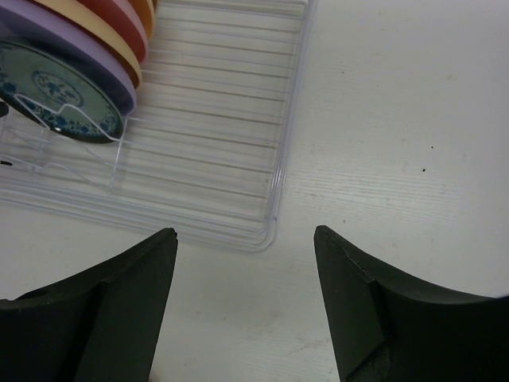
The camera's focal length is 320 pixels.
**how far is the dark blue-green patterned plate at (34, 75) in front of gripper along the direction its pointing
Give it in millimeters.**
Roughly 207 millimeters.

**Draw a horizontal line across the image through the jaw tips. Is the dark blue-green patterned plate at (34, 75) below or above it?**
Above.

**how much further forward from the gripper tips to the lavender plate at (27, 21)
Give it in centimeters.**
Roughly 16.7 centimeters.

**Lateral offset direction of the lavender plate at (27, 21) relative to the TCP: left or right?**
Left.

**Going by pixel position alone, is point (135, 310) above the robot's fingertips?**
No.

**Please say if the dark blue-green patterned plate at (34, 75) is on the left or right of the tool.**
Left.

